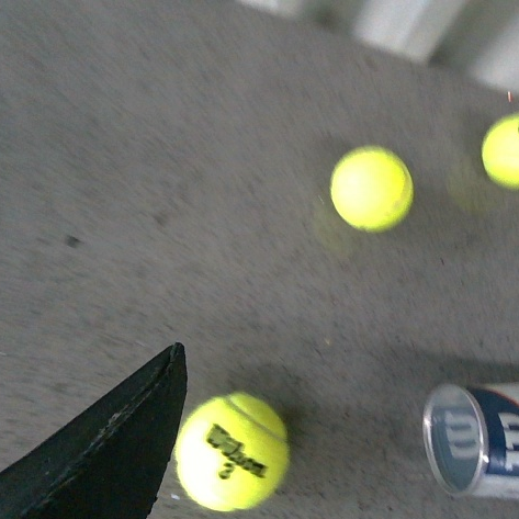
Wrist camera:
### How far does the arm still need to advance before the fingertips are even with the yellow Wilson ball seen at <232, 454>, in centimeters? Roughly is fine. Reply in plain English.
The yellow Wilson ball seen at <232, 454> lies ahead of the gripper tips, along the gripper axis, by 10 cm.

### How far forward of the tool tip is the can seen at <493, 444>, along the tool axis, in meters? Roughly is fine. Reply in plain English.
Looking down the gripper's axis, the fingertips are behind the can seen at <493, 444> by 0.12 m.

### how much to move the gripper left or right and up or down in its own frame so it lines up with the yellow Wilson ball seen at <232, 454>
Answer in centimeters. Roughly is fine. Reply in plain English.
The in-plane displacement from the gripper axis to the yellow Wilson ball seen at <232, 454> amounts to 6 cm left and 16 cm down.

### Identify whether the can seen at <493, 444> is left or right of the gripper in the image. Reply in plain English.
Relative to the end effector, the can seen at <493, 444> falls on the right.

